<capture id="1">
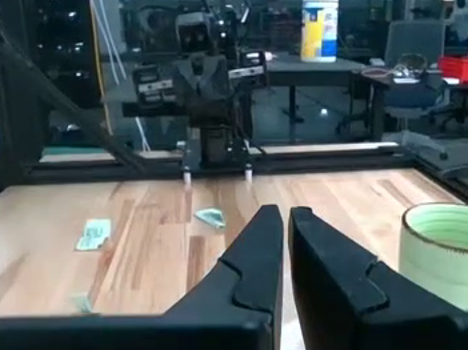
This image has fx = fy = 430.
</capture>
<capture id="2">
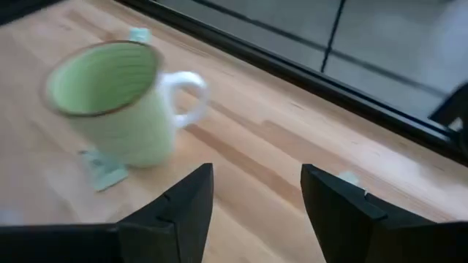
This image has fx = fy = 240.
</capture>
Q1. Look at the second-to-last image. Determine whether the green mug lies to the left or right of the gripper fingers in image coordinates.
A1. right

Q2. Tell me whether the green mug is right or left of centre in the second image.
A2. left

